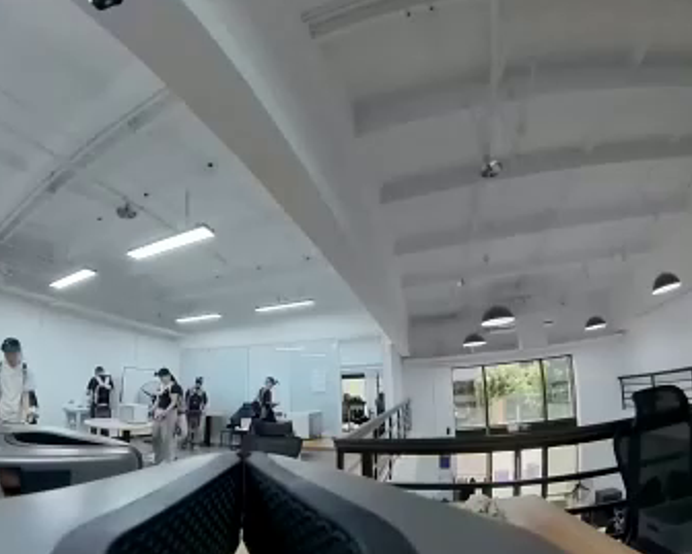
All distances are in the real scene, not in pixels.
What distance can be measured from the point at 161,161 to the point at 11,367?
2.773 meters

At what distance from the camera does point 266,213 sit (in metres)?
4.347

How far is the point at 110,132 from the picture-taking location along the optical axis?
209.6 centimetres

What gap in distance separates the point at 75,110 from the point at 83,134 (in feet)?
0.964

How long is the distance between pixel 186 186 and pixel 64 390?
479.6 cm

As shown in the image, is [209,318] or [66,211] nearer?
[66,211]

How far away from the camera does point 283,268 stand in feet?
20.470

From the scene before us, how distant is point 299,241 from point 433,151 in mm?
2585

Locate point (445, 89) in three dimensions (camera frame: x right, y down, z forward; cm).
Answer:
(98.5, -170.5, 276.5)

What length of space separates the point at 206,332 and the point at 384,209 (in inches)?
176.53

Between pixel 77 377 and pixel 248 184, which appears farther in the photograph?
pixel 77 377

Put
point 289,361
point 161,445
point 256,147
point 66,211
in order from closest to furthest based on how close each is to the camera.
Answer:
point 256,147 → point 66,211 → point 161,445 → point 289,361

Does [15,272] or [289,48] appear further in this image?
[15,272]

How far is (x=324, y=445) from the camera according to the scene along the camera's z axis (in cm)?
279.0

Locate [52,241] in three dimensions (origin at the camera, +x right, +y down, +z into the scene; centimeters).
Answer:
(-480.8, -74.3, 371.6)

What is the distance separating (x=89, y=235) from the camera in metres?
3.884

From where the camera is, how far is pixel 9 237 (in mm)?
3182

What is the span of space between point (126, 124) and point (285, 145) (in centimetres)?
207.4

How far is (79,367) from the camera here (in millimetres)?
4518

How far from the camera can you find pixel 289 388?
5888 millimetres

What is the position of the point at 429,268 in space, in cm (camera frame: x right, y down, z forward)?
(166.5, -17.2, 642.3)

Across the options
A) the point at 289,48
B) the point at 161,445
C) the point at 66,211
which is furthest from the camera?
the point at 161,445

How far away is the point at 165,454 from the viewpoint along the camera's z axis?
394.5 centimetres
